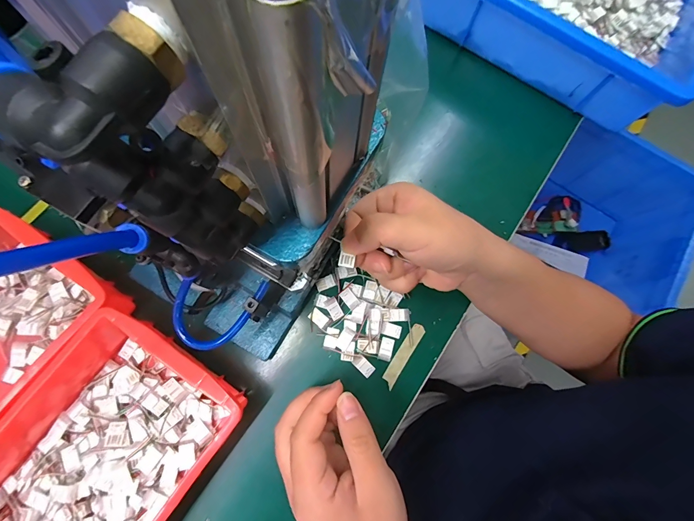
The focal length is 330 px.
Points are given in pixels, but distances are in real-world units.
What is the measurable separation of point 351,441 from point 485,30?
1.353 feet

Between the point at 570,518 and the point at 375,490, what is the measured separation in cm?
14.1

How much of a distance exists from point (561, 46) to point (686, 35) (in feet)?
0.639

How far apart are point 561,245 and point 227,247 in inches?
37.18

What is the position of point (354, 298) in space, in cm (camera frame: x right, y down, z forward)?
(0.7, 3.5, 30.6)

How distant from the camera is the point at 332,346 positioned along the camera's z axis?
29.5 cm

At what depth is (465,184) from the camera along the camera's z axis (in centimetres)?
35.0

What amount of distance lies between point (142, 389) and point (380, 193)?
0.816ft

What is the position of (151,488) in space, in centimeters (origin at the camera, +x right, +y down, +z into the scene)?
(-15.2, 17.7, 25.3)

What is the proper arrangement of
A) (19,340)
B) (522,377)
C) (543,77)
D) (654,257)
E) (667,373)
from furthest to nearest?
(654,257)
(522,377)
(543,77)
(19,340)
(667,373)

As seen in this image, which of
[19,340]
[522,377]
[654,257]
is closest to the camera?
[19,340]

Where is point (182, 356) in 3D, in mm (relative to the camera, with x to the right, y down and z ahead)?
(-120, 70, 237)

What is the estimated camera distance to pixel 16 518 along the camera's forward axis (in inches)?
9.47

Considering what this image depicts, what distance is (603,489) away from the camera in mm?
224

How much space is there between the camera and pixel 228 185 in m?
0.102

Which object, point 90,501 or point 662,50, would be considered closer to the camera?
point 90,501

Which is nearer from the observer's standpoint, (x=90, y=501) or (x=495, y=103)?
(x=90, y=501)

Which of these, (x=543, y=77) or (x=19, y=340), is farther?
(x=543, y=77)

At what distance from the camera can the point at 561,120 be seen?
0.378m

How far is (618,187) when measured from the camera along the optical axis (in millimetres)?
797

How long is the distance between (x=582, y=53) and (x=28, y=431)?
0.574 metres

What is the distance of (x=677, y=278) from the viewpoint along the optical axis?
2.051ft

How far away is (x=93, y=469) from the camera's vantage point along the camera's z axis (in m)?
0.247
